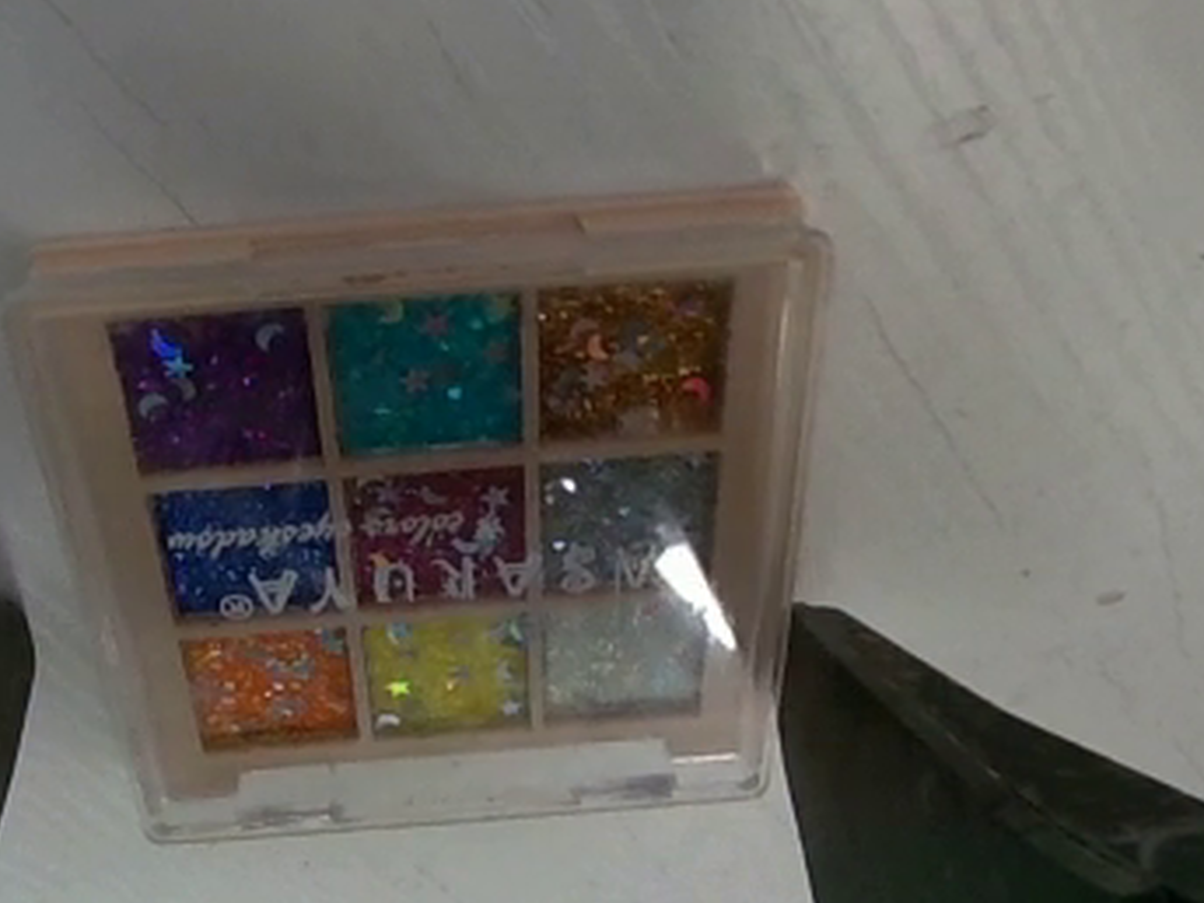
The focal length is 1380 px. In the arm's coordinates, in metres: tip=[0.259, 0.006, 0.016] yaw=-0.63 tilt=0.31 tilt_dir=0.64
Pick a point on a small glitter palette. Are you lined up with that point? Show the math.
Small glitter palette: at (425, 495)
Going straight down, the gripper lands at: (393, 629)
Gap right in the image ≈ 0.004 m
Gap up in the image ≈ 0.020 m
Image right, in the arm's axes = (cos(yaw), sin(yaw)) = (cos(-0.63), sin(-0.63)) = (0.808, -0.589)
Image up, in the arm's axes = (-sin(yaw), cos(yaw)) = (0.589, 0.808)
Move = gap right × image right + gap up × image up = 0.004 × (0.808, -0.589) + 0.020 × (0.589, 0.808) = (0.015, 0.014) m
New position = tip + move = (0.259, 0.006) + (0.015, 0.014) = (0.274, 0.020) m
Length of the move = √(0.015² + 0.014²) = 0.021 m
Lined up (within 0.02 m)? 0.021 ≥ 0.02, so no
